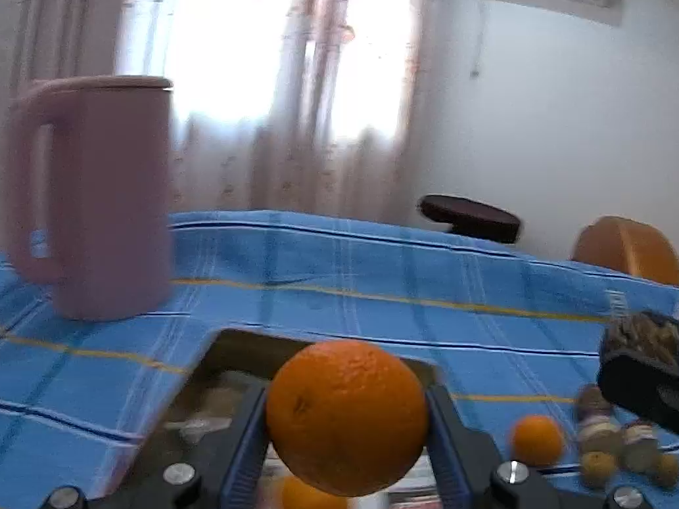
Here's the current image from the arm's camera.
[request] How wide should I open the fingers to get around the small orange at (344,404)? Answer in a sentence.
[reply] The width of the small orange at (344,404) is 0.044 meters.
[request] What's the depth to the small orange at (344,404)? Answer in a sentence.
[reply] From the look of it, the small orange at (344,404) is 0.097 meters from the camera.
